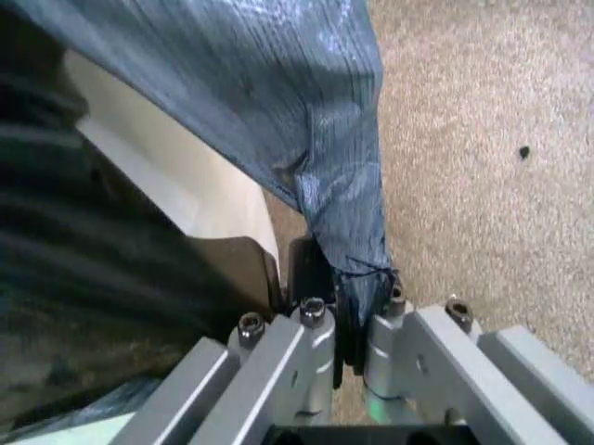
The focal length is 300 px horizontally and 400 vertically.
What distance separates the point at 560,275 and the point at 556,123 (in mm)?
119

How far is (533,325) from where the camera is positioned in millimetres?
227

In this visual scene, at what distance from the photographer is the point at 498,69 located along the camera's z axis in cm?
31.9

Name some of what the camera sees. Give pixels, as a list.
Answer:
- crinkled bag (316, 121)

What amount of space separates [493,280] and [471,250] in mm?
24

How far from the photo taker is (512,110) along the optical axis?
299mm

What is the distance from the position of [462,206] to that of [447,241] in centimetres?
3.2

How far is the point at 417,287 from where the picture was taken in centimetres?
25.5

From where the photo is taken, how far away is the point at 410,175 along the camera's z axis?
296 millimetres

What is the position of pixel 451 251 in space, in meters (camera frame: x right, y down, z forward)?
(0.137, 0.017, 0.261)

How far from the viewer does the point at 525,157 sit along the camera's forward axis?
0.278 m

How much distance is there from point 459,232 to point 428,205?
32 millimetres

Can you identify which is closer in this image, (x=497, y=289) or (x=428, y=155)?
(x=497, y=289)

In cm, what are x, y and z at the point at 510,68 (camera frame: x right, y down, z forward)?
(23.0, -12.6, 31.7)

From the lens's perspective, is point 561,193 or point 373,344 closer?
point 373,344

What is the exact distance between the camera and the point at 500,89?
12.22 inches

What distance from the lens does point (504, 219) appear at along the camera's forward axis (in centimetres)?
26.2
